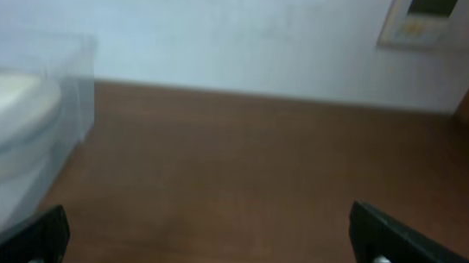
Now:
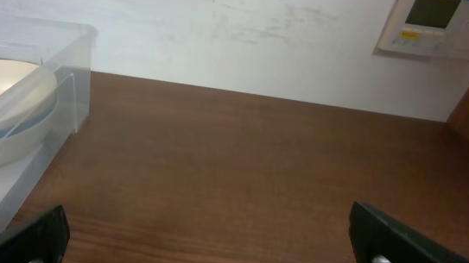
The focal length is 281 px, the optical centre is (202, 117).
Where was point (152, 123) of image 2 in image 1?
[156, 128]
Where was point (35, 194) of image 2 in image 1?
[44, 203]
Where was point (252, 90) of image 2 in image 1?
[255, 90]
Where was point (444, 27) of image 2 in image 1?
[446, 18]
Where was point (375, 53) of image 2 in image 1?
[377, 48]
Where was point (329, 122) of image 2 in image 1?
[334, 118]
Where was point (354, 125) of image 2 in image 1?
[359, 121]
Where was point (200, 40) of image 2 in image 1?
[201, 43]
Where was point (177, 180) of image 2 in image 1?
[183, 184]
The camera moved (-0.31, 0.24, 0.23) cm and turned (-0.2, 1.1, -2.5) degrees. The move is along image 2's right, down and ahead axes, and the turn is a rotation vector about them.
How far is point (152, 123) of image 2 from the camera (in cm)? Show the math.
Same point in image 1: (156, 128)
Lens distortion: small
Without the rotation = (156, 128) rotated by (0.2, -1.1, 2.5) degrees = (150, 125)
Disparity in x = 150 − 152 = -2 px, too small to triangulate
Depth ≈ 46.5 cm
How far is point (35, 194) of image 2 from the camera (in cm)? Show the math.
Same point in image 1: (44, 203)
Lens distortion: small
Without the rotation = (44, 203) rotated by (0.2, -1.1, 2.5) degrees = (33, 196)
Disparity in x = 33 − 35 = -2 px, too small to triangulate
Depth ≈ 30.8 cm
